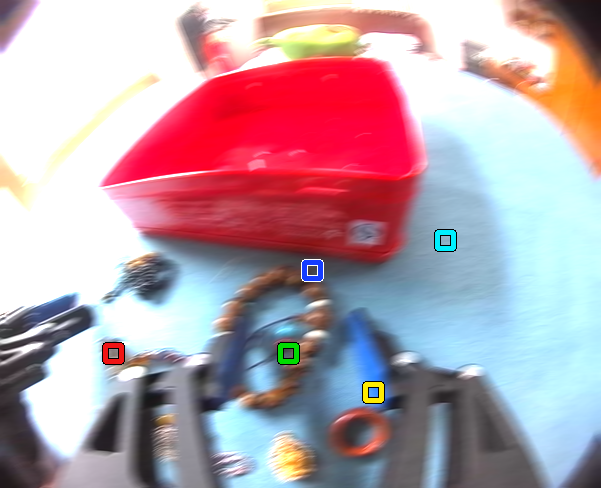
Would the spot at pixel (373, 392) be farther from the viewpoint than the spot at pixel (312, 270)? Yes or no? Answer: no
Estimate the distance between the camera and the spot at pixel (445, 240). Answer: approx. 136 mm
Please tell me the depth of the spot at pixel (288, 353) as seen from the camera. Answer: approx. 118 mm
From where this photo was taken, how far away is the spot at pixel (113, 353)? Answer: approx. 120 mm
